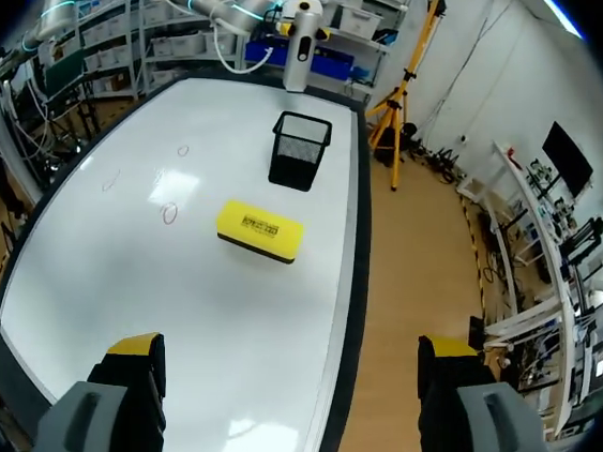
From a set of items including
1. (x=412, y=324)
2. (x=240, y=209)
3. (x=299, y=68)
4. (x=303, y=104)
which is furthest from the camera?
(x=412, y=324)

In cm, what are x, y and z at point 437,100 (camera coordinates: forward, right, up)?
(182.8, 146.7, 137.4)

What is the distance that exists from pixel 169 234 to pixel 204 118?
316 mm

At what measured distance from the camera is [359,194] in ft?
1.296

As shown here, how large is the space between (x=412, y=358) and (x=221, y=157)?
4.236 ft

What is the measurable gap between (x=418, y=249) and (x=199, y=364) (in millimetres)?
1550

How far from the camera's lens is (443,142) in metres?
2.199

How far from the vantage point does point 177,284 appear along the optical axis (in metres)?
0.237

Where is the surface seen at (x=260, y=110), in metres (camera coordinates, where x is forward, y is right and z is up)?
(0.501, -0.097, 0.286)

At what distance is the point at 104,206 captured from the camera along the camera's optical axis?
26.8cm

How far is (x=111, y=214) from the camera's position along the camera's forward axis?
0.863 feet

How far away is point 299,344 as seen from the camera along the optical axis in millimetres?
231

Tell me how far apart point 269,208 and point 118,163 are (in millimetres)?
326

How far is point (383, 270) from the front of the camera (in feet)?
4.159

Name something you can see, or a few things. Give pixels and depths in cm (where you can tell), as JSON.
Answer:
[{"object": "mesh holder", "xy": [299, 150]}, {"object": "eraser", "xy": [257, 229], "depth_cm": 27.5}]

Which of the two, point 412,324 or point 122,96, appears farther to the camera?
point 122,96

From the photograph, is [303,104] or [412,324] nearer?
[303,104]

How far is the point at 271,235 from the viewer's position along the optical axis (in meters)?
0.275
